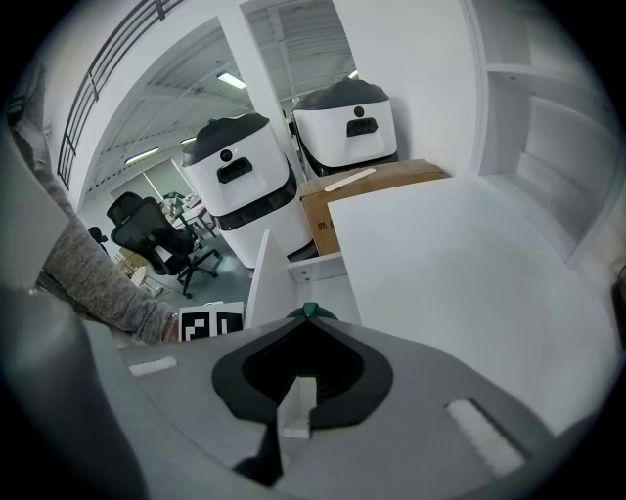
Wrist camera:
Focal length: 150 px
Depth comparison between point (402, 323) and the drawer at (263, 279): which is farther? The drawer at (263, 279) is more distant.
What's the camera depth reading for point (420, 170)? A rough figure will do. I'd say 48 centimeters.
I'd like the distance from the camera to point (368, 236). A rough figure will do. Close to 20 centimeters.
Along the viewing direction, how far away is point (346, 179)? A rough figure will do. I'd estimate 54 centimeters.
How far away does point (292, 323) sit from the point where this was shot? A rough figure will do. 9 centimeters, roughly.
Is the separation between point (262, 160) and the camera under 100 centimeters? Yes.
